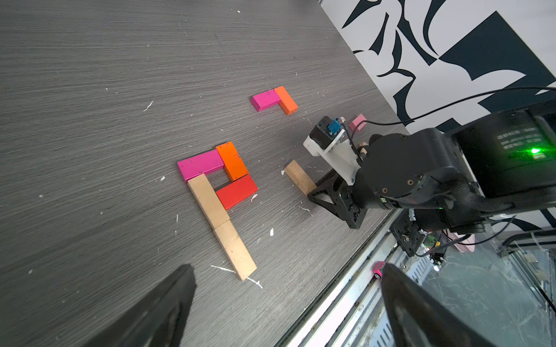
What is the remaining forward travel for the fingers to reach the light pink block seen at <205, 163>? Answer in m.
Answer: For the fingertips to be even with the light pink block seen at <205, 163>, the arm must advance 0.203 metres.
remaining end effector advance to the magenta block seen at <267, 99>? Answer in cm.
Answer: The gripper's remaining advance to be level with the magenta block seen at <267, 99> is 35.8 centimetres.
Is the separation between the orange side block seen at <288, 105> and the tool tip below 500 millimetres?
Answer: yep
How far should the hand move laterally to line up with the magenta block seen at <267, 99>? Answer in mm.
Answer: Relative to the jaws, the side-to-side position of the magenta block seen at <267, 99> is 33 millimetres left.
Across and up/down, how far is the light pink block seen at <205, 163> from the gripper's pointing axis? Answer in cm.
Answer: The in-plane displacement from the gripper axis to the light pink block seen at <205, 163> amounts to 11.8 centimetres left and 4.1 centimetres down.
